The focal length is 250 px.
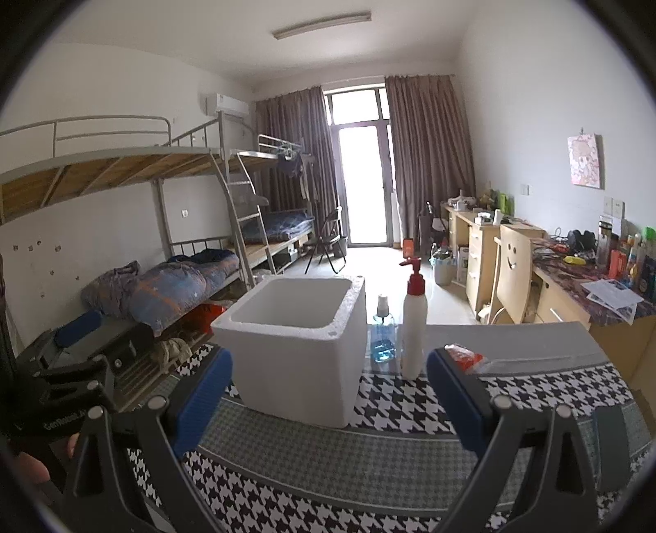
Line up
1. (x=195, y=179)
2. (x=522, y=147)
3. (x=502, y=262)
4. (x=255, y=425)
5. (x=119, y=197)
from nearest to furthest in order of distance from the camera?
(x=255, y=425)
(x=502, y=262)
(x=522, y=147)
(x=119, y=197)
(x=195, y=179)

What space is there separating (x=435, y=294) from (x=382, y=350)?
2.016 metres

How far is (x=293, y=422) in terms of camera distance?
315mm

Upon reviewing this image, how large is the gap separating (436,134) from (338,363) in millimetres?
3739

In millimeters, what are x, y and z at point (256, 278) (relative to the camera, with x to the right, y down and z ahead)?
(-710, -13, 2431)

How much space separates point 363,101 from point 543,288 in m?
3.704

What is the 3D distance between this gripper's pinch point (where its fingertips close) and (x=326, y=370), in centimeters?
13.9

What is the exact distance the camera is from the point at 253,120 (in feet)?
11.334

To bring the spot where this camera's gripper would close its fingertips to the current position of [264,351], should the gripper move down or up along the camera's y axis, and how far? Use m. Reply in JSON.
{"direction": "down", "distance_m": 0.046}

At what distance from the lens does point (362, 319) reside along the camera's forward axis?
379 mm

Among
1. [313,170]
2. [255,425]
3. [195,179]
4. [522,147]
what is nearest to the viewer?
[255,425]

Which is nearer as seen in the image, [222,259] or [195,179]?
[222,259]

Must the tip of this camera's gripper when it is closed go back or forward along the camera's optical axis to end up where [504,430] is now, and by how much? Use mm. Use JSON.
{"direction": "back", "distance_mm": 78}

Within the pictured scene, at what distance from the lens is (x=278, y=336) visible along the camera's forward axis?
0.255 metres

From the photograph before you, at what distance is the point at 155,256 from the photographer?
210.8 centimetres

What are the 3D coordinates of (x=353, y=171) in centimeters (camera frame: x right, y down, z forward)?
(39.2, -164.7, 359.9)

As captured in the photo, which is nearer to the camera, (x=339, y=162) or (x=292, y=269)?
(x=292, y=269)

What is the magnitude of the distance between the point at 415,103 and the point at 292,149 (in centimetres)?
190.1

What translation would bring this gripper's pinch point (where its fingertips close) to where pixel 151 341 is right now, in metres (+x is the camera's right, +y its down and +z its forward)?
(-0.112, 0.003, -0.003)

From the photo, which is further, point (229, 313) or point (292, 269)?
point (292, 269)

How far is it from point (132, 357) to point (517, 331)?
0.607m

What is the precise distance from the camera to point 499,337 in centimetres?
41.7

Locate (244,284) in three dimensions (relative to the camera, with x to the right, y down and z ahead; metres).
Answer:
(-0.733, 0.042, 2.130)

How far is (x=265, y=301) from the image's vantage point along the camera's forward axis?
1.293 ft

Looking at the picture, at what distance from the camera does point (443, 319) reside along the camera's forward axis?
1831 mm

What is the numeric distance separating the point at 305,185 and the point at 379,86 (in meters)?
1.985

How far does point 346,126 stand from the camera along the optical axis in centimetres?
333.6
